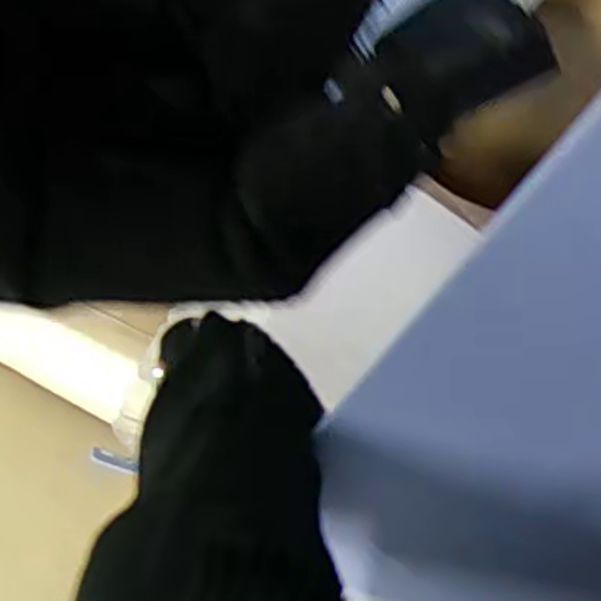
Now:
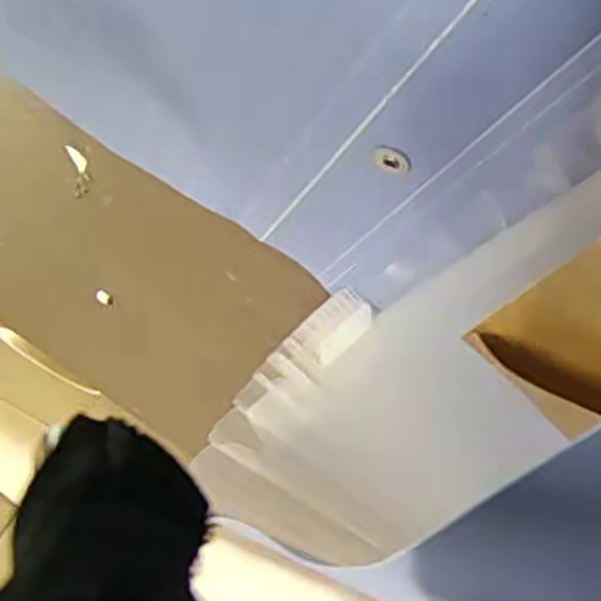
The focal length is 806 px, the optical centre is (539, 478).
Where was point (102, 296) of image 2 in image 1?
hidden
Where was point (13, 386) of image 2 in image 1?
out of view
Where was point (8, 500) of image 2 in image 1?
out of view
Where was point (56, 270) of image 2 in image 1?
out of view
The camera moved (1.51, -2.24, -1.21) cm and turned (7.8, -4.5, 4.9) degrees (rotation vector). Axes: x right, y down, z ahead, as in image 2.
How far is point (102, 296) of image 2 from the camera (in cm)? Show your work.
In image 1: hidden, so can't triangulate
Estimated depth ~ 52.2 cm
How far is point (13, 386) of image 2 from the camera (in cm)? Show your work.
In image 1: out of view, so can't triangulate
Estimated depth ~ 71.0 cm
